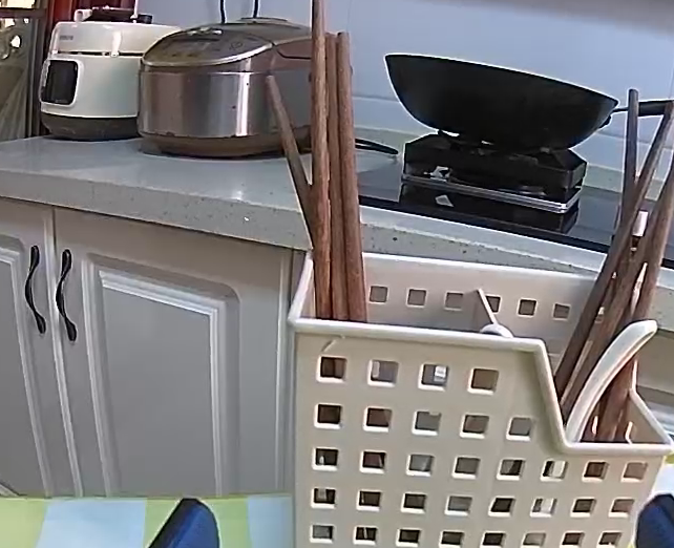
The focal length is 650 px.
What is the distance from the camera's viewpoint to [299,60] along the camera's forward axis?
956 mm

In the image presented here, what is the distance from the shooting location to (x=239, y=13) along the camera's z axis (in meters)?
1.279

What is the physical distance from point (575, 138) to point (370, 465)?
644mm

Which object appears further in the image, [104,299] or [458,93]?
[104,299]

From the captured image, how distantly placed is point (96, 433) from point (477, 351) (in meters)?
0.829

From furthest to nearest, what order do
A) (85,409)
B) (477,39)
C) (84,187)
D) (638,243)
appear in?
(477,39) > (85,409) > (84,187) > (638,243)

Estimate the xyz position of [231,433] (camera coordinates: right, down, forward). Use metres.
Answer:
(-0.133, 0.193, 0.775)

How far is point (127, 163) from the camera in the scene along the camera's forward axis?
0.893m

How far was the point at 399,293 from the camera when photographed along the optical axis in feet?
0.925

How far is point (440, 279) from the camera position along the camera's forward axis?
11.07 inches

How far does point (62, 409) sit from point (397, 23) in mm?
880

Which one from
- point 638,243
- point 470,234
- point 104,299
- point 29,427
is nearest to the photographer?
point 638,243

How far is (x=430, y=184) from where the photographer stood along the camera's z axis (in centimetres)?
78.9

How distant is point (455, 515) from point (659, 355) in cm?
38.1

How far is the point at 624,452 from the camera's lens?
216 millimetres

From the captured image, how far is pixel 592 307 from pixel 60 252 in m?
0.748

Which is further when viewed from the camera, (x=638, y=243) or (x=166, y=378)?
(x=166, y=378)

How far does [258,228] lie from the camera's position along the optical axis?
0.650 m

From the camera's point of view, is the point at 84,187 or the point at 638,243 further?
the point at 84,187

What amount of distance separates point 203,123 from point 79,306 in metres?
0.306

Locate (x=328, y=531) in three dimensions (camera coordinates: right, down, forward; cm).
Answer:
(-0.5, 9.9, 23.7)

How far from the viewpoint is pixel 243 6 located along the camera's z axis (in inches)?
50.13

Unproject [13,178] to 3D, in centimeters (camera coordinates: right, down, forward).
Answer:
(-45.3, -14.0, 81.6)
